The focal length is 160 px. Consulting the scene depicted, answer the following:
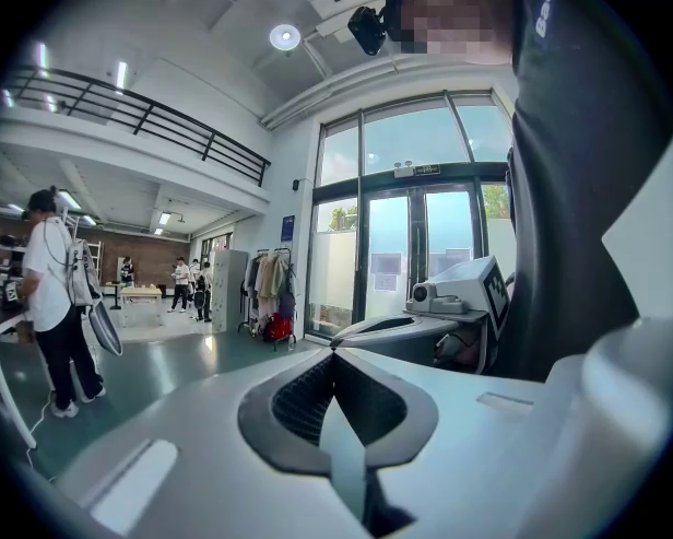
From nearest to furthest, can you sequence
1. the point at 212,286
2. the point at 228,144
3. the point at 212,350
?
the point at 212,350, the point at 228,144, the point at 212,286

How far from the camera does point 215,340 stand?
7.399 feet

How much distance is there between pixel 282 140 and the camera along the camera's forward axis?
3.255 m

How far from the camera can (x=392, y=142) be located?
2318 mm

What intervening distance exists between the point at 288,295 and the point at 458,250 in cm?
245.9

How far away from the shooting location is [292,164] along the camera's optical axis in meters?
2.998

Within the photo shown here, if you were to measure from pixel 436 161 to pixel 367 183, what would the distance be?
111.5cm

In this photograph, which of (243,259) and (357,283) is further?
(243,259)

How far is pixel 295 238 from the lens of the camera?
2786 millimetres

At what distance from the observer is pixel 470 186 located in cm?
177.7

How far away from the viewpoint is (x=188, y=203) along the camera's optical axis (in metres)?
3.017

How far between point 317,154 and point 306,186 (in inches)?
34.74

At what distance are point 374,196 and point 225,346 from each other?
3.347 meters

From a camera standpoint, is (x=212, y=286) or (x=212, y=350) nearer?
(x=212, y=350)

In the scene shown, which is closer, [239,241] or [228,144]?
[228,144]

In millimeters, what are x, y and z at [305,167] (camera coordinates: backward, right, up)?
(-2822, -585, 1937)

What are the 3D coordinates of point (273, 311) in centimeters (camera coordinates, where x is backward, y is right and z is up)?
(-256.6, -103.1, -68.5)

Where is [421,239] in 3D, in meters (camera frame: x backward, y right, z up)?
(-2.101, 1.156, 0.404)

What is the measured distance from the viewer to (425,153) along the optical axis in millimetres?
2053

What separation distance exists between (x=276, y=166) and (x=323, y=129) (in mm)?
1359

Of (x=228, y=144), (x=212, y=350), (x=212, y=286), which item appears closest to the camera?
(x=212, y=350)

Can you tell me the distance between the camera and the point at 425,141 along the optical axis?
6.727 feet

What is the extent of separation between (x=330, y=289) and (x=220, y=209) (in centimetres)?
356.4
